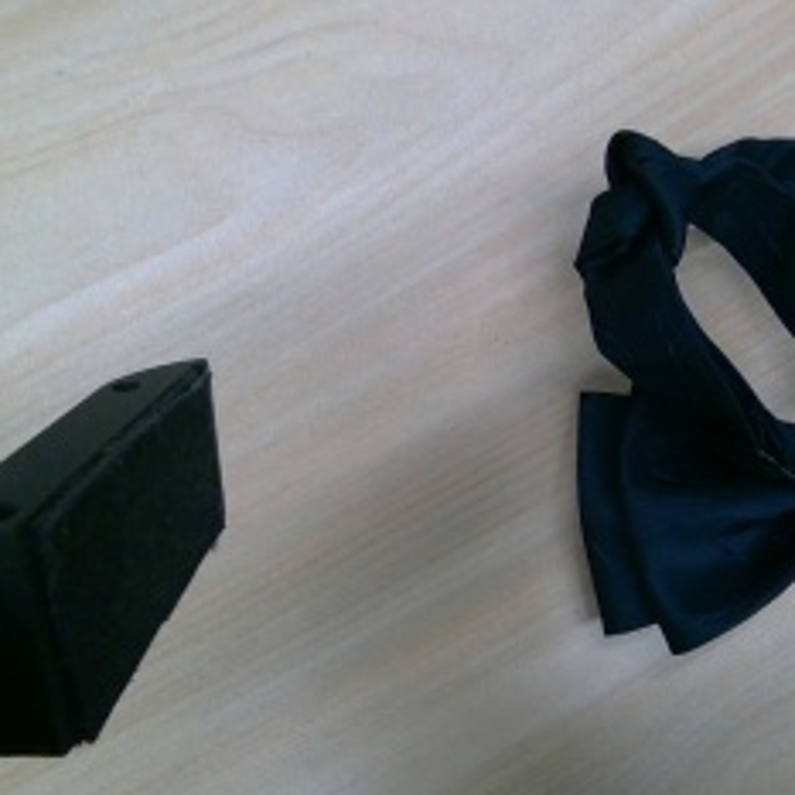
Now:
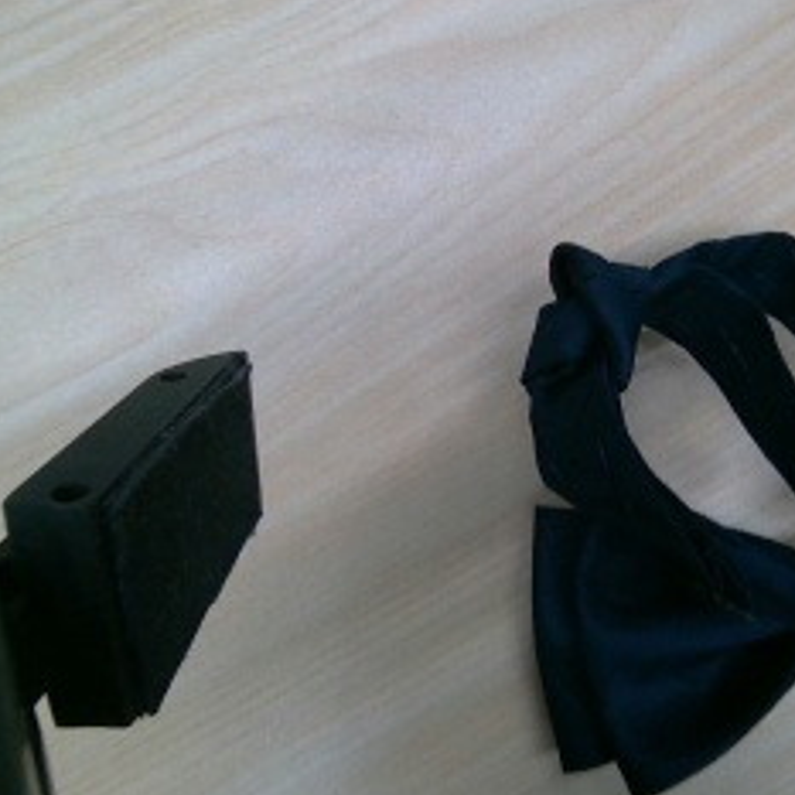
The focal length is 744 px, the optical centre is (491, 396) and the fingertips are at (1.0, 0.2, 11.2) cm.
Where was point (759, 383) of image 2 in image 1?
out of view
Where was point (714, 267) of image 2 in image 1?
[757, 163]
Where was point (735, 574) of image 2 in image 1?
[780, 444]
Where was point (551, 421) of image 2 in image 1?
[605, 299]
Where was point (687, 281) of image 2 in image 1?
[733, 173]
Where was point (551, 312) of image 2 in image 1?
[605, 198]
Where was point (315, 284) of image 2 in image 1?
[376, 181]
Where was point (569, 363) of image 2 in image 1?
[625, 242]
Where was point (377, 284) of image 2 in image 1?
[434, 182]
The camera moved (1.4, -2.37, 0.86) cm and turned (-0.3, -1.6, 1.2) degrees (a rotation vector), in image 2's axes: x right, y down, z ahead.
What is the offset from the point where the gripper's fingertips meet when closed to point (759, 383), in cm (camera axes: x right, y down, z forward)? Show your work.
Same point in image 1: out of view, so can't triangulate
Estimated depth ≈ 14.5 cm
Right of the camera = (x − centre x) × depth / focal length = (759 − 491) × 14.5 / 744 = 5.2 cm
Down from the camera = (y − centre y) × depth / focal length = (383 − 396) × 14.5 / 744 = -0.3 cm
From the fingertips = (right, down, depth) − fingertips = (5.2, -0.3, 14.5) − (1.0, 0.2, 11.2) = (4.2, -0.5, 3.3) cm
Would the fingertips close on that exact spot? no
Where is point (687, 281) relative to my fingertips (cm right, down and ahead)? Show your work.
Same point in image 1: (733, 173)
Lens distortion: small
With the camera's turn undone = (733, 173) rotated by (0.3, 1.6, -1.2) degrees = (752, 161)
Shift in y = 161 − 281 = -120 px
Pixels from centre = 161 − 396 = -235 px
Depth = (focal length × move down − pixels from centre × move ahead) / shift = (744 × (-2.37) − (-235) × 0.86) / (-120) = (-1763.28 − (-202.1)) / (-120) = -1561.18 / (-120) = 13.0 cm
Right of the camera = (x − centre x) × depth / focal length = (687 − 491) × 13.0 / 744 = 3.4 cm
Down from the camera = (y − centre y) × depth / focal length = (281 − 396) × 13.0 / 744 = -2.0 cm
From the fingertips = (right, down, depth) − fingertips = (3.4, -2.0, 13.0) − (1.0, 0.2, 11.2) = (2.4, -2.2, 1.8) cm
Would the fingertips close on that exact spot? no
